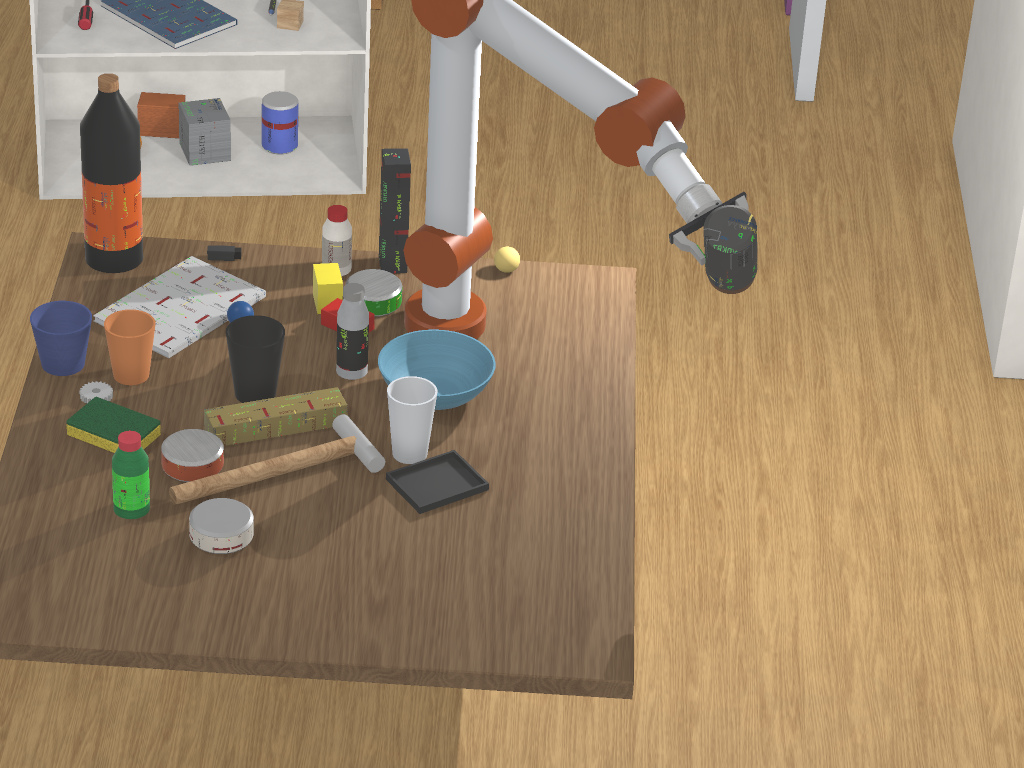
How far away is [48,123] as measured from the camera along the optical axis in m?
5.921

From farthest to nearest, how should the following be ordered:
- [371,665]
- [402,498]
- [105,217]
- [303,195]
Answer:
1. [303,195]
2. [105,217]
3. [402,498]
4. [371,665]

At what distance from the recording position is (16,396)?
5.138 meters

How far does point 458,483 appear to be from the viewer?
12.998ft

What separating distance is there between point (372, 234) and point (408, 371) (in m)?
1.515

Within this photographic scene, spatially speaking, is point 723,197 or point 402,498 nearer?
point 402,498

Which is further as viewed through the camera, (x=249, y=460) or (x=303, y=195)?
(x=303, y=195)

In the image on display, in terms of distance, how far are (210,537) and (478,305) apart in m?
0.672

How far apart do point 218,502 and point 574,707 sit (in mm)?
909

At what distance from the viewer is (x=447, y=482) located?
3962 millimetres

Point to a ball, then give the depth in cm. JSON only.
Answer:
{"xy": [239, 310], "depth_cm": 422.9}

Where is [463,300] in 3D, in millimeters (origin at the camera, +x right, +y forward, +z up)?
(-71, 4232, 123)

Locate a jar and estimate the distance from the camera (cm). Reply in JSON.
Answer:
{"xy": [730, 249], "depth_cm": 387.0}

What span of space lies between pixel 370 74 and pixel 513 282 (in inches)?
73.99

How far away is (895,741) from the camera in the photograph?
4.499 metres

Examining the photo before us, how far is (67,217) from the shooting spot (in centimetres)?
564.1

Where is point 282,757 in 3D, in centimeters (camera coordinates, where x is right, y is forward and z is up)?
(-35.0, 439.8, -57.0)

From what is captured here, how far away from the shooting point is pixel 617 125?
13.116 ft

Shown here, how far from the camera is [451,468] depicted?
3.989m
